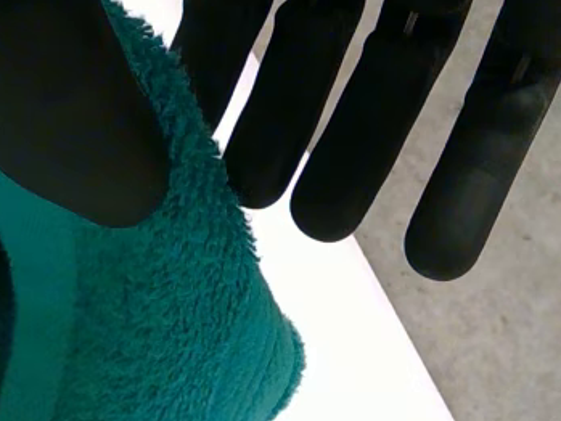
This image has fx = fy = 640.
Q1. Can you tell how far point (507,203) is from the camera, in mm?
A1. Around 587 millimeters

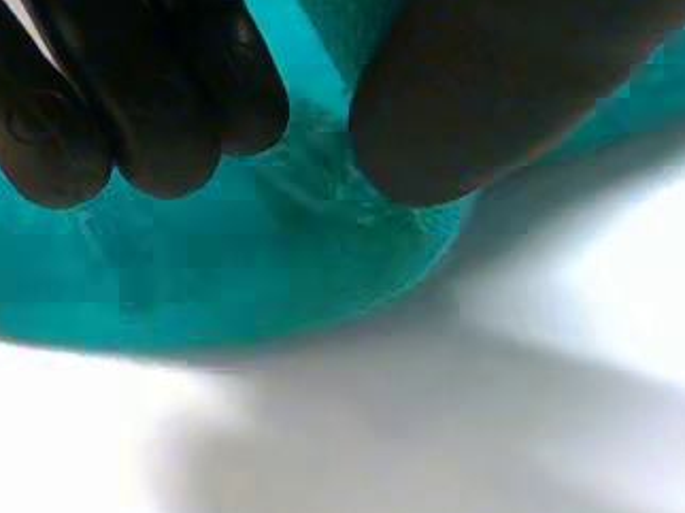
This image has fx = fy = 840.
Q2. Can you tell how far point (92,460) is from the camera, in mm?
A2. Around 213 millimeters

